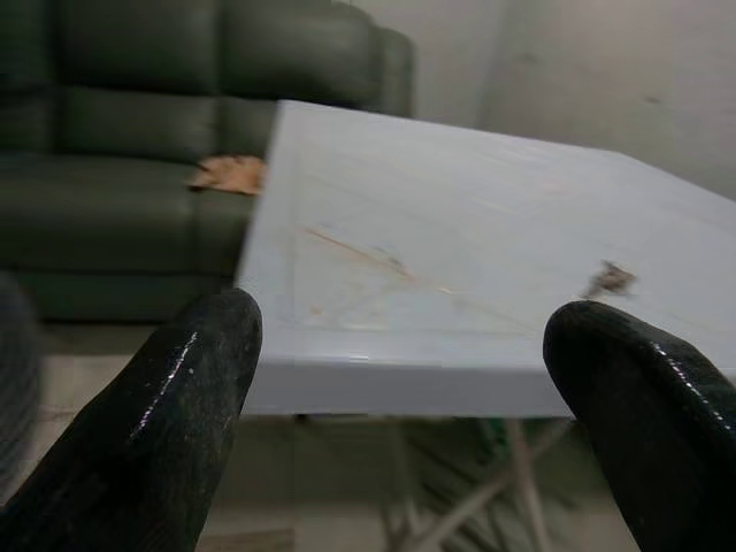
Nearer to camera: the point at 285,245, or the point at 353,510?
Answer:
The point at 285,245.
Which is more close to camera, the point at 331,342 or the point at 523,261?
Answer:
The point at 331,342.
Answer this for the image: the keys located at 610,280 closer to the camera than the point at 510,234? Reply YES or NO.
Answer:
YES.
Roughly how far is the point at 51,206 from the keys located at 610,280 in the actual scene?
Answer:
105.3 cm.
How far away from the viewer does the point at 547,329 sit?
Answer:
10.4 cm.
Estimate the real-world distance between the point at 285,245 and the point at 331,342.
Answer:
12.5 cm.
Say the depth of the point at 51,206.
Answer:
97.2 cm.
